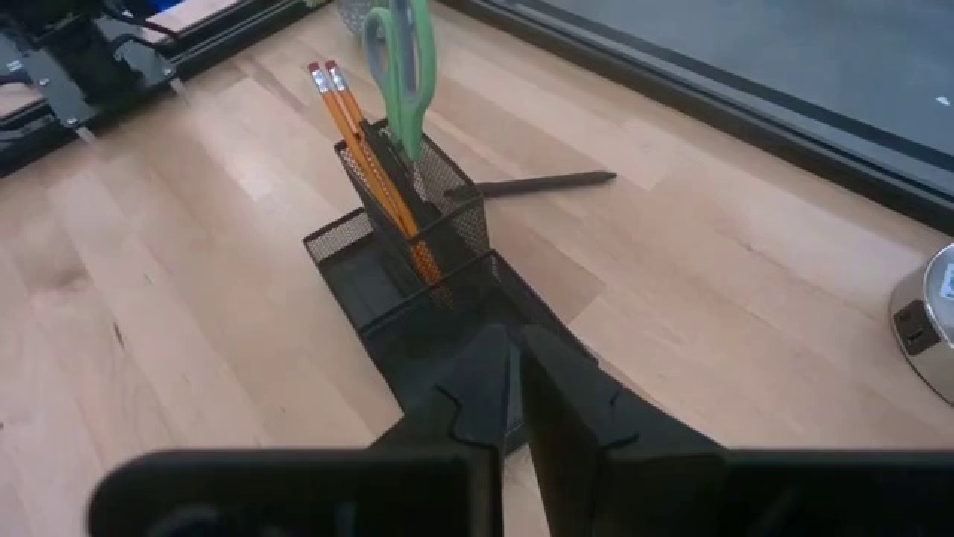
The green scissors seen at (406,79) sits 24.7 centimetres from the gripper's fingertips.
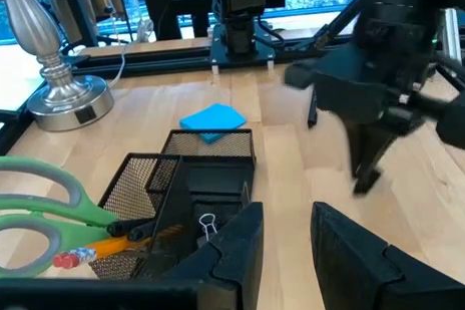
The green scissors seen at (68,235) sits 16.3 centimetres from the gripper's fingertips.
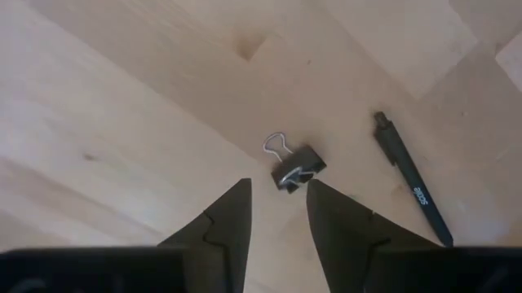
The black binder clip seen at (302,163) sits 6.6 centimetres from the gripper's fingertips.
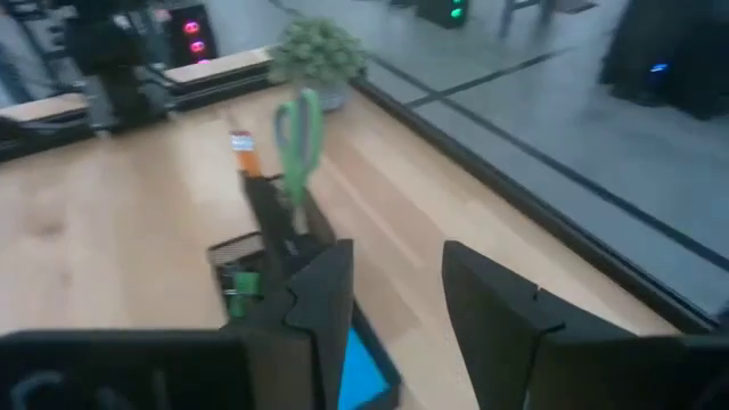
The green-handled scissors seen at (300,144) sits 25.0 centimetres from the gripper's fingertips.
